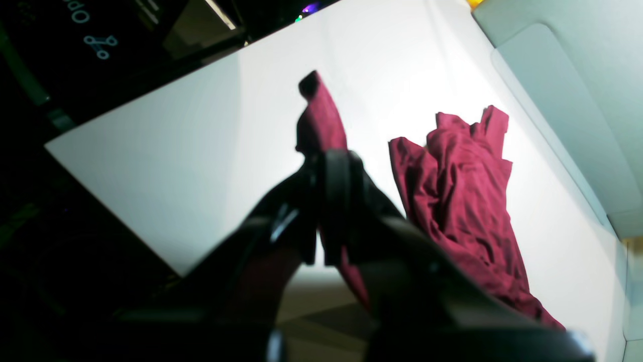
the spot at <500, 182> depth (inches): 19.8
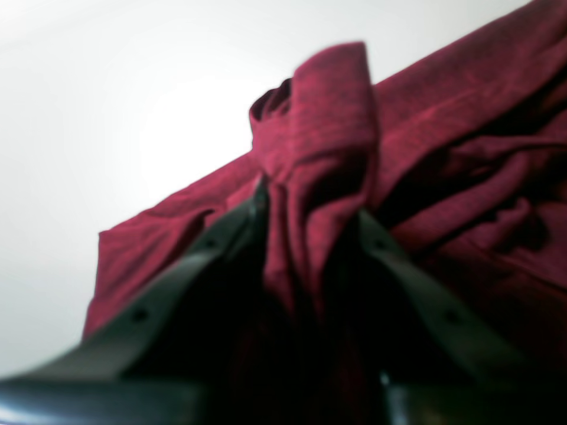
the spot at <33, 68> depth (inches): 12.6
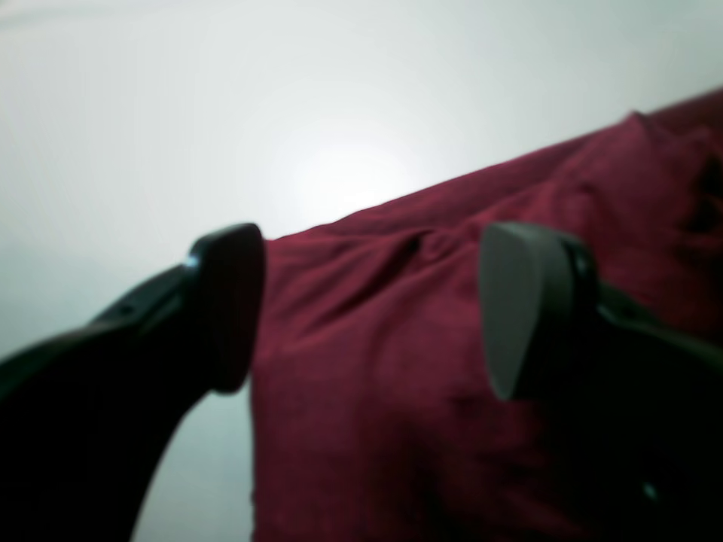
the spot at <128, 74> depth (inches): 13.8
